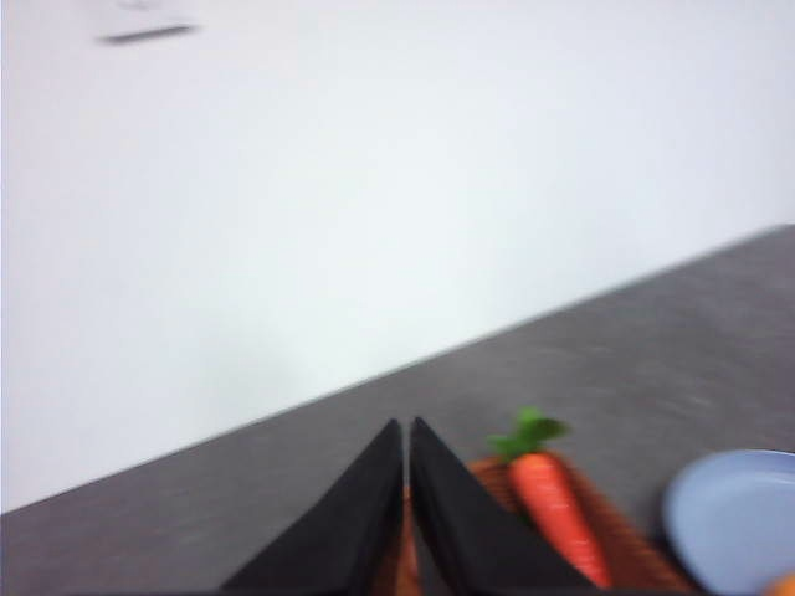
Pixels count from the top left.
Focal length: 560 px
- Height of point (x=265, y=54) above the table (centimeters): 44.6
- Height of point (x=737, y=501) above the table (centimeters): 0.0
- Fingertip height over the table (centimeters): 37.0
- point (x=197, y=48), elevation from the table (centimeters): 46.2
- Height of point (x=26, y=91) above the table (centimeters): 44.9
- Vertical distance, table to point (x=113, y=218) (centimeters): 31.0
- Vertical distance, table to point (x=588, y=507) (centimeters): 6.0
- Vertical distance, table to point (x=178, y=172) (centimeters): 34.3
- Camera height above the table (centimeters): 44.9
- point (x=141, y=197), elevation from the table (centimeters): 32.6
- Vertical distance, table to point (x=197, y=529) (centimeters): 0.0
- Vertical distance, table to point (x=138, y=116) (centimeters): 40.7
